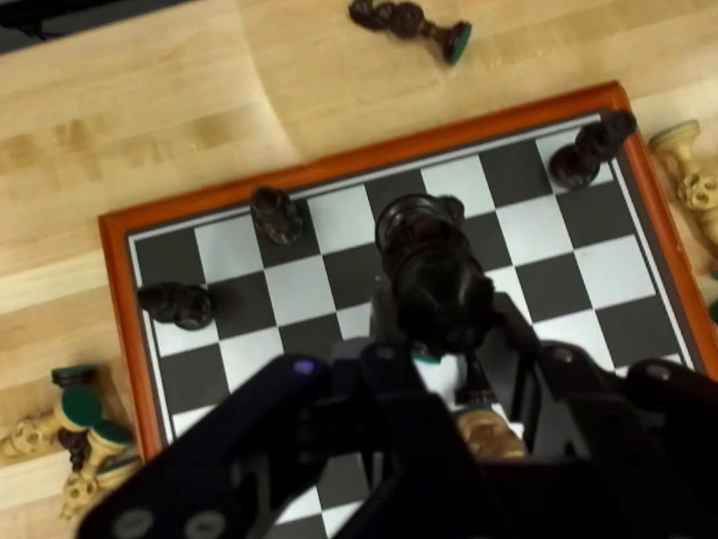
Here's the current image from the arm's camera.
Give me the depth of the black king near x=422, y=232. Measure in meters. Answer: About 0.19 meters
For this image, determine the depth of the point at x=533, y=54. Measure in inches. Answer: About 16 inches
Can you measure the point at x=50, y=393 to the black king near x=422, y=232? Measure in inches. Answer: About 12 inches
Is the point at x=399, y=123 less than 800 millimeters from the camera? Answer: Yes
